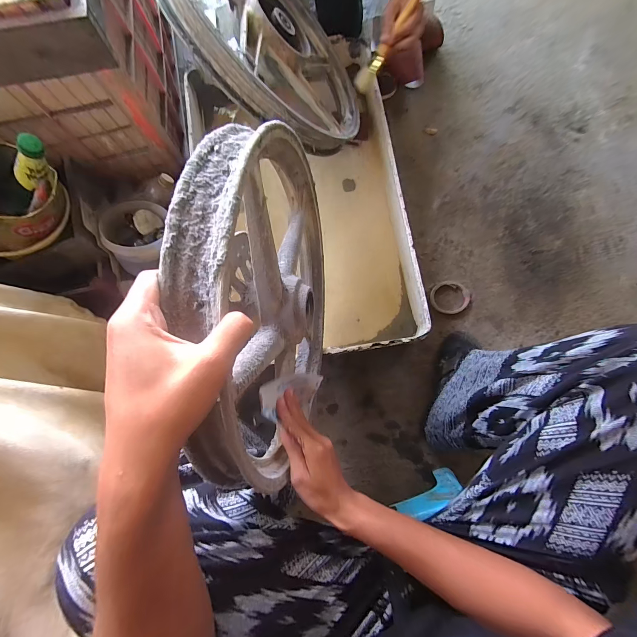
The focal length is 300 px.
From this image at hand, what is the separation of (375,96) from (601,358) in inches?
28.91

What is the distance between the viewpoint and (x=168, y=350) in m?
0.191

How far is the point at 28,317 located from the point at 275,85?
607 mm

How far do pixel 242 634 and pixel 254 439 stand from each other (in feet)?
1.117

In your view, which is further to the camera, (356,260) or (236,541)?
(356,260)

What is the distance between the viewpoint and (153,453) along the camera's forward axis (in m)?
0.175

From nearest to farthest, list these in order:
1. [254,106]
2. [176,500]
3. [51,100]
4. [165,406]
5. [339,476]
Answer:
[165,406] → [176,500] → [339,476] → [254,106] → [51,100]

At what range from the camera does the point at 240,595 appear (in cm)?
29.7

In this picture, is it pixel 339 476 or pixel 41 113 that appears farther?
pixel 41 113

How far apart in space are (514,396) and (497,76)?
91.5cm

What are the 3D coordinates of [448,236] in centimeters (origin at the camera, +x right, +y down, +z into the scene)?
(33.9, -21.3, 78.5)

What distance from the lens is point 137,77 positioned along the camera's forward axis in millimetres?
639

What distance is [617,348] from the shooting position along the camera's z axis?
0.327 m

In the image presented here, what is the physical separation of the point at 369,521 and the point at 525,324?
0.626m

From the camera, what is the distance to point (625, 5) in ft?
2.971

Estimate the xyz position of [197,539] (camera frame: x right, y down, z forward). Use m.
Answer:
(-0.115, 0.212, 0.288)

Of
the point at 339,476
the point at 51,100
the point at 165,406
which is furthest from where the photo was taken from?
the point at 51,100

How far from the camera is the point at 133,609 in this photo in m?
0.189

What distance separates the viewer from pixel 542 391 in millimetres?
400

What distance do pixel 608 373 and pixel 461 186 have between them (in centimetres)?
63.2

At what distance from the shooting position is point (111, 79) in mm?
569

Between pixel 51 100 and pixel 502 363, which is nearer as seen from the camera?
pixel 502 363

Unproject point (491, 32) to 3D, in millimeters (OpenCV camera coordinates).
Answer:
(499, -828, 870)
